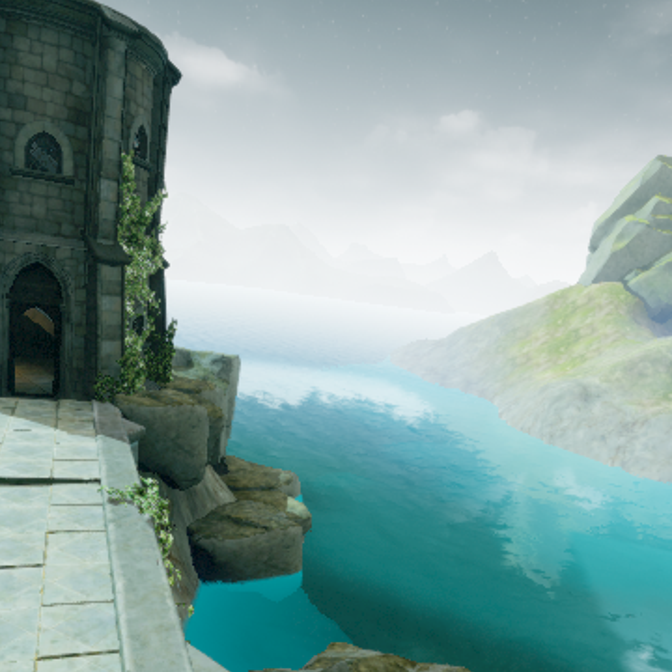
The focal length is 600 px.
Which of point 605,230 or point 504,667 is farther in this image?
point 605,230

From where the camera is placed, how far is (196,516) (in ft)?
58.7

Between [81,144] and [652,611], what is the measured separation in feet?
105

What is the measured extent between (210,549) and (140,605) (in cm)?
1039

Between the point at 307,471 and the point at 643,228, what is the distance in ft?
144

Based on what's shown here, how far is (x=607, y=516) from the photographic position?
34.3m

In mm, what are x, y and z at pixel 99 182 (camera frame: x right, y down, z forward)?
(-6232, -3909, 15877)

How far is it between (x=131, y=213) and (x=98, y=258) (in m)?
2.12

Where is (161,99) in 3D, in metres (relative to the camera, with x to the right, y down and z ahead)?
(-5.34, -6.92, 18.77)

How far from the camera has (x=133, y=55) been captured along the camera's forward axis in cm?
1684

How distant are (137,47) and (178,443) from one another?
10.6m

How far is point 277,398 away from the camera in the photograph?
6562cm

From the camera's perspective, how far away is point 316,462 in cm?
5073

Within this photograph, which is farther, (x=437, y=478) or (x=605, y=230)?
(x=605, y=230)

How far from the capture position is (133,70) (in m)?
16.9

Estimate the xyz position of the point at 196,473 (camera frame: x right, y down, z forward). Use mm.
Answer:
(-4038, 4019, 16554)

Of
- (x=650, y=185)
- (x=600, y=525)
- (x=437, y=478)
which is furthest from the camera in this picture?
(x=650, y=185)

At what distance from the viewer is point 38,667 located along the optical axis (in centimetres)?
545

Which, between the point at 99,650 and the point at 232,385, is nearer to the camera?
the point at 99,650

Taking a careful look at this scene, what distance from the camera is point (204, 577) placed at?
16658 millimetres

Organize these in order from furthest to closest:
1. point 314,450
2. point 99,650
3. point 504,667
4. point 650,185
point 650,185 > point 314,450 > point 504,667 > point 99,650

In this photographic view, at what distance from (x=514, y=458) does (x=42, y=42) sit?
38.3 m

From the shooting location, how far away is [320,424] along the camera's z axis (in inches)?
2392
